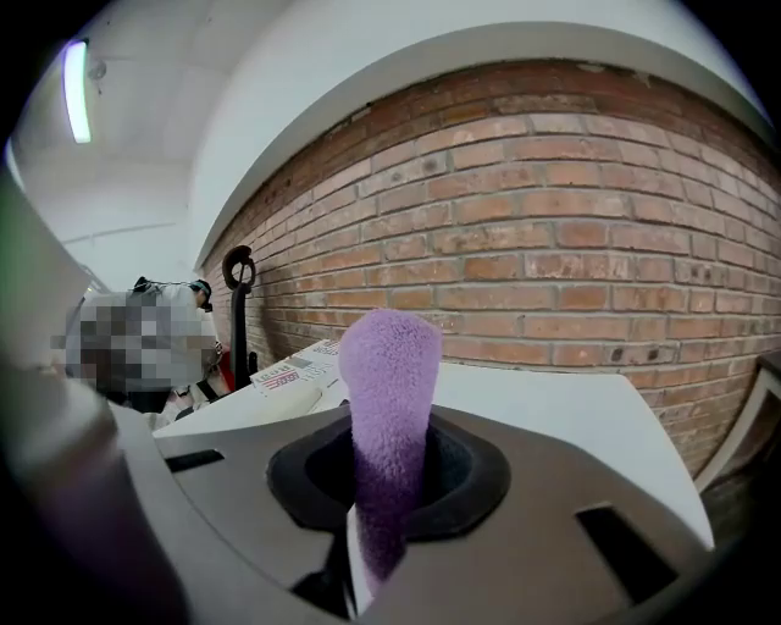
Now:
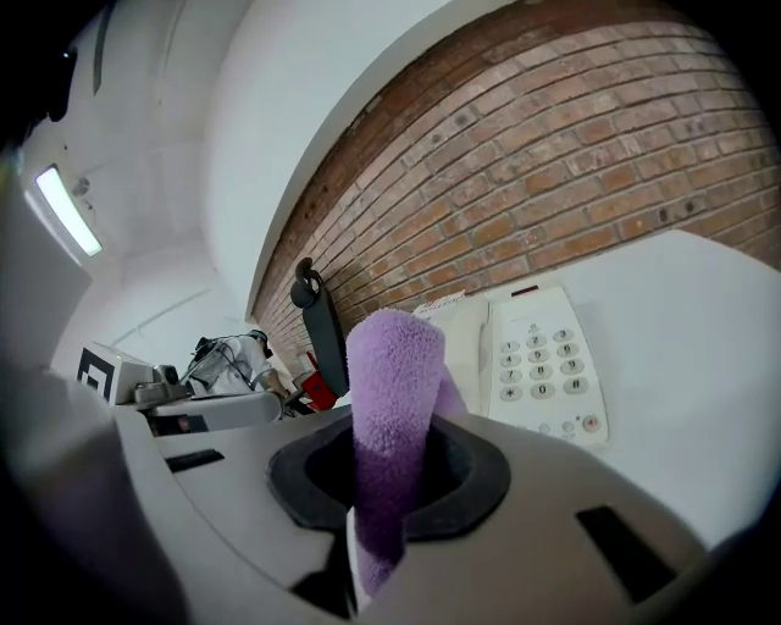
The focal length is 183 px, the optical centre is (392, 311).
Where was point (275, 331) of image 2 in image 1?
[216, 293]
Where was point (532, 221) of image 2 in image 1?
[455, 307]
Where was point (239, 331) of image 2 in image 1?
[183, 278]
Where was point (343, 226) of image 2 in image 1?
[289, 227]
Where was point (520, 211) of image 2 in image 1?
[446, 291]
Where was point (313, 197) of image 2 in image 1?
[277, 184]
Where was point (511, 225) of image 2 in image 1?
[432, 301]
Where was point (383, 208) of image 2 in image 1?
[325, 228]
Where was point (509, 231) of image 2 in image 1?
[427, 306]
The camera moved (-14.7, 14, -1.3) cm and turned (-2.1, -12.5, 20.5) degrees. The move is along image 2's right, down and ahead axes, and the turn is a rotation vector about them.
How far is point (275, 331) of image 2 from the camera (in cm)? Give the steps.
Same point in image 1: (216, 293)
Lens distortion: too large to triangulate
Depth ≈ 197.5 cm
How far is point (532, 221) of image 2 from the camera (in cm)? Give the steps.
Same point in image 1: (455, 307)
Lens distortion: too large to triangulate
Depth ≈ 36.8 cm
